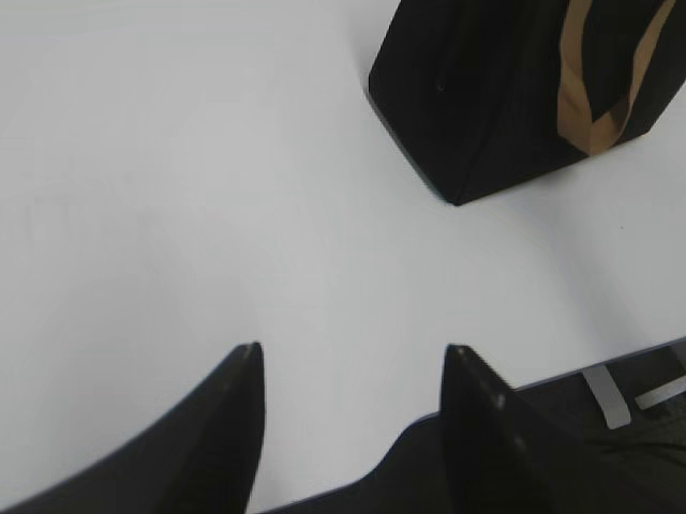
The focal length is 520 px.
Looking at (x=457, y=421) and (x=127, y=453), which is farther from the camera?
(x=457, y=421)

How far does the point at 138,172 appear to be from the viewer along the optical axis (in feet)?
1.263

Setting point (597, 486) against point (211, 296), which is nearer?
point (597, 486)

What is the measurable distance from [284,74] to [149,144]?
134 millimetres

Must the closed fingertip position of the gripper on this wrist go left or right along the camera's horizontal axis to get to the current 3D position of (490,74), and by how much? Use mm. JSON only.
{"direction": "right", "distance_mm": 82}

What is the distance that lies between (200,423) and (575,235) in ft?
1.209

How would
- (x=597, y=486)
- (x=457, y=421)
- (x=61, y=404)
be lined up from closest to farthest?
(x=597, y=486) → (x=457, y=421) → (x=61, y=404)

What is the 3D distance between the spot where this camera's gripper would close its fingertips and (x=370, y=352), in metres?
0.215

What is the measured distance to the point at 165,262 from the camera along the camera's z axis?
1.143ft

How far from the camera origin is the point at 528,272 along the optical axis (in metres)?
0.373

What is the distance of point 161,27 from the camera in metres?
0.475

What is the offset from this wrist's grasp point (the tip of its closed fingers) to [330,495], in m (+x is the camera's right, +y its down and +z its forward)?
(-0.011, 0.106, 0.169)

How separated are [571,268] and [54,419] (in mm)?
342

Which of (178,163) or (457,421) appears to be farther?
(178,163)

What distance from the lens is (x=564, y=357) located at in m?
0.342

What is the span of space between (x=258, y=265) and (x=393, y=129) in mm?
161

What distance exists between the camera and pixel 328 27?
50.3cm

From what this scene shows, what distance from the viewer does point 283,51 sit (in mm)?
478

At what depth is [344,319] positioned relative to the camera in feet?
1.120

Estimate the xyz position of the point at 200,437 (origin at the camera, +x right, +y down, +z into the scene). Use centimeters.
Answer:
(-2.2, 2.9, 7.9)

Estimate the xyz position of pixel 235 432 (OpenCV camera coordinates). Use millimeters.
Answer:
(-19, 33, 92)

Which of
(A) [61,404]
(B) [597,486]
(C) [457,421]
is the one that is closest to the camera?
(B) [597,486]

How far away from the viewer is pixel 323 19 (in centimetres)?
50.9

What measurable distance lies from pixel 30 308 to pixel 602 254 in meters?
0.385

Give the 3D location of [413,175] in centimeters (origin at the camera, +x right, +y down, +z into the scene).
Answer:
(5.3, -5.3, 41.2)

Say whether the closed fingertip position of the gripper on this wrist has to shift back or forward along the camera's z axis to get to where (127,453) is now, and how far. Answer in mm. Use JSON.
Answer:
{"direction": "back", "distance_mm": 45}

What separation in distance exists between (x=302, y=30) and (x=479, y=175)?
0.796 feet
